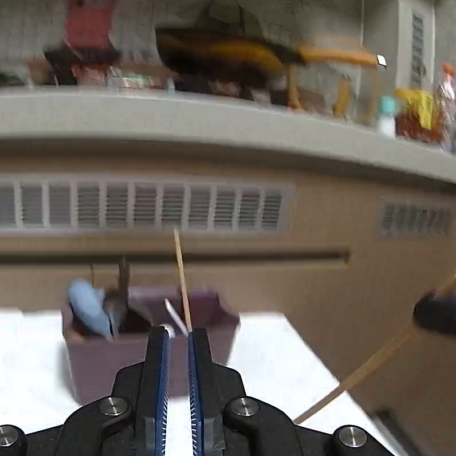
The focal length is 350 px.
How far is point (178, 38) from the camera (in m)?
0.61
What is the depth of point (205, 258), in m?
0.53
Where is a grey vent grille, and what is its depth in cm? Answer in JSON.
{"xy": [16, 203], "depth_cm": 42.8}
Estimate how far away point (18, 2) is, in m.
0.75
